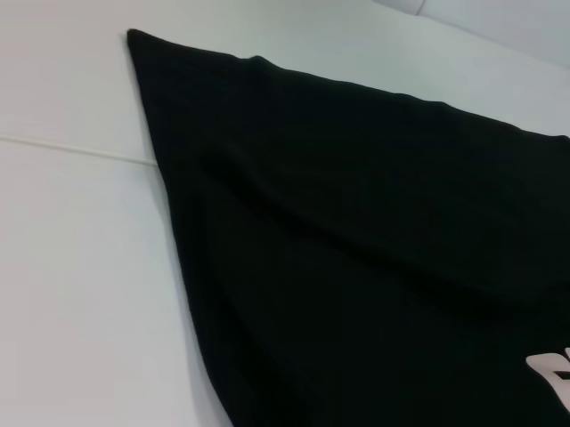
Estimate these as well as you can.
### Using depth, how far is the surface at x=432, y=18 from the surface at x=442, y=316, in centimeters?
77.6 cm

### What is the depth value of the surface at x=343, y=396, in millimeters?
233 mm

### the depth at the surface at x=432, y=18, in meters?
0.949 m

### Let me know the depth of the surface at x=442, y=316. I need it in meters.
0.308 m

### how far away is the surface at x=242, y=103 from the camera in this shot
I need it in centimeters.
41.7 cm

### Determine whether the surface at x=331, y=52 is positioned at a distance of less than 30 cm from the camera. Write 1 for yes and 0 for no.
0

